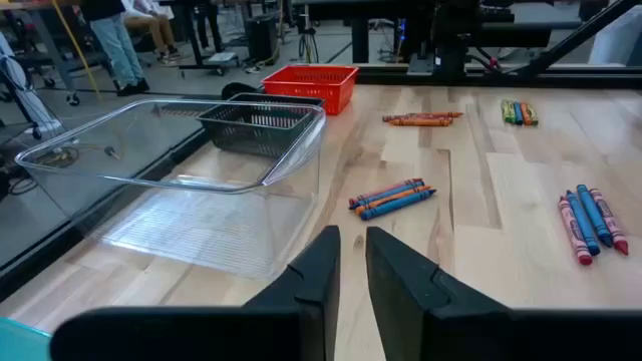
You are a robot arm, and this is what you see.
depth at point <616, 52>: 261.8 centimetres
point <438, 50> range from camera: 63.6 centimetres
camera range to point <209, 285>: 27.2 centimetres
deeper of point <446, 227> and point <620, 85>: Point <620, 85>
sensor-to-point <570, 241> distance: 28.2 centimetres
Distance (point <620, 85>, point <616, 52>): 289.4 centimetres
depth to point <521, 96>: 58.0 centimetres
